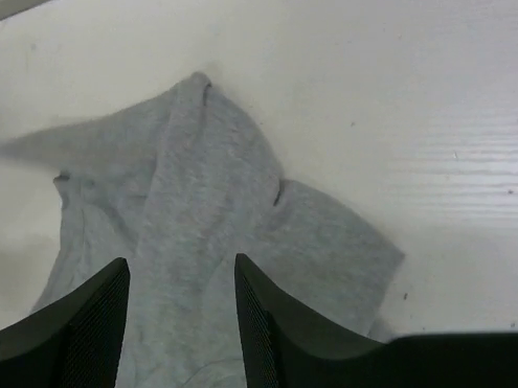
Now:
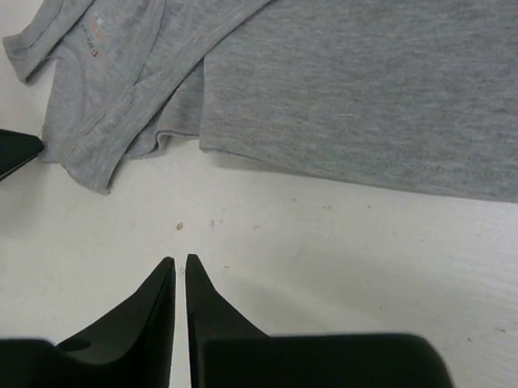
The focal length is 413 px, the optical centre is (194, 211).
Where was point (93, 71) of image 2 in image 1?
hidden
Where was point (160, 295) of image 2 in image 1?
on the gripper
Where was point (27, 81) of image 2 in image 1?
hidden
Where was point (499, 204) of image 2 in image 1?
out of view
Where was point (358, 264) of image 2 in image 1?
out of view
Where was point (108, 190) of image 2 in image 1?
out of view
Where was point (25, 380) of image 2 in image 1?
on the gripper
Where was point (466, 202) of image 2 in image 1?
out of view
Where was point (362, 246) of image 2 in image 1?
out of view
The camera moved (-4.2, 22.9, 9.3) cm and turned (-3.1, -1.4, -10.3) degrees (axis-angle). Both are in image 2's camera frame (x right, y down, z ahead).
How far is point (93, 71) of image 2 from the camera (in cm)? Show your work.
Same point in image 1: hidden, so can't triangulate
Estimated depth: about 31.5 cm
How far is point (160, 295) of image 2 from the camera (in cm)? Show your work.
Same point in image 1: it moves with the camera, so can't triangulate
Estimated depth: about 10.6 cm
